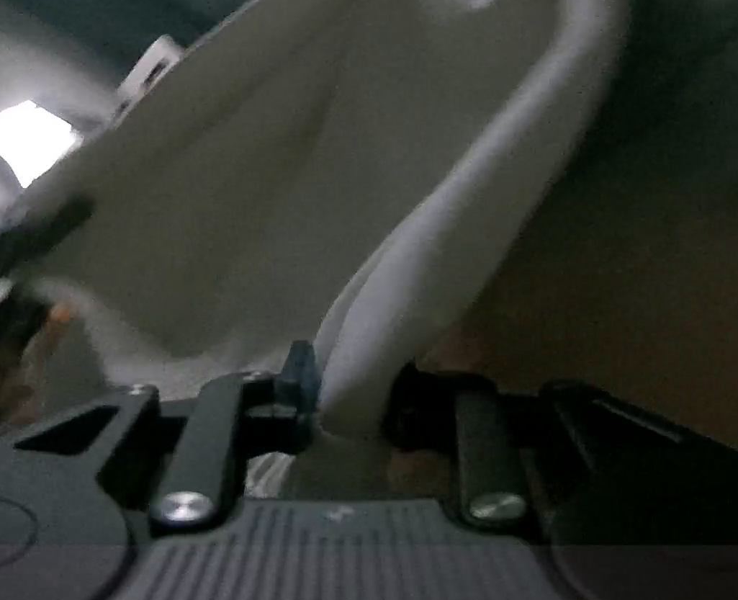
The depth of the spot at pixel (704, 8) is 0.17 m.
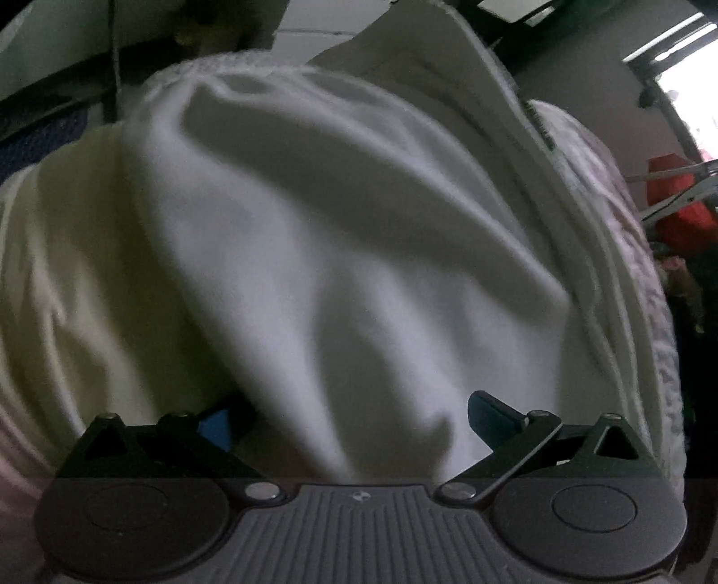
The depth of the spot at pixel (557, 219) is 0.25 m.
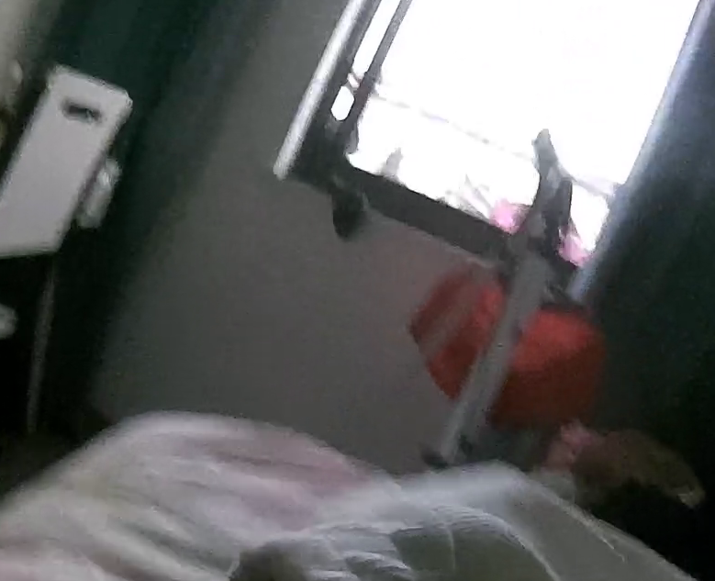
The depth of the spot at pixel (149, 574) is 0.39 m.
